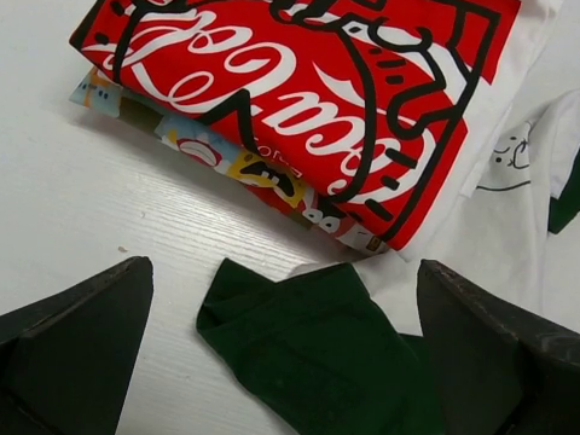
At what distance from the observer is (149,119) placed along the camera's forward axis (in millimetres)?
333

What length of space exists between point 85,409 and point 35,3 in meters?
0.368

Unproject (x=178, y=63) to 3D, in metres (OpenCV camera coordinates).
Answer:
(-0.065, -0.090, 0.277)

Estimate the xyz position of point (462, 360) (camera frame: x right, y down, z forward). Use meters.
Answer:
(0.039, 0.032, 0.106)

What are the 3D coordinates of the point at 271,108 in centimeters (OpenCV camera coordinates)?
(-1.1, -6.4, 27.7)

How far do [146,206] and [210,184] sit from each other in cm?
5.1

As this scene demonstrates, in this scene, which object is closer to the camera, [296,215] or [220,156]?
[220,156]

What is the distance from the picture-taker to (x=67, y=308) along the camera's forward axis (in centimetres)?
10.1

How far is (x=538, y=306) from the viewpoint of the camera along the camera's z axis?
14.42 inches

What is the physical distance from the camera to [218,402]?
1.133 ft

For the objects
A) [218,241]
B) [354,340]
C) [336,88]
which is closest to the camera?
[336,88]

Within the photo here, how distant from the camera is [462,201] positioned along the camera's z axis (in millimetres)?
403

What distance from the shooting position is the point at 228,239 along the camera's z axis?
0.367 metres

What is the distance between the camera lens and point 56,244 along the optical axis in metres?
0.341

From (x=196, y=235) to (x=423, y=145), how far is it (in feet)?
0.586

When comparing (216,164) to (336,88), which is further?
(216,164)

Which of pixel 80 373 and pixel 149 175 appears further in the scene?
pixel 149 175

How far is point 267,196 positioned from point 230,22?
0.426ft

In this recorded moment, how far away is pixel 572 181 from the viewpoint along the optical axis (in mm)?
417

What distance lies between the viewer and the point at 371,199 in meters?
0.290

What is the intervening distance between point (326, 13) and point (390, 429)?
289 millimetres

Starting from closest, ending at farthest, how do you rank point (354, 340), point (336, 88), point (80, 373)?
point (80, 373)
point (336, 88)
point (354, 340)

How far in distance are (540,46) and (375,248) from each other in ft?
0.601
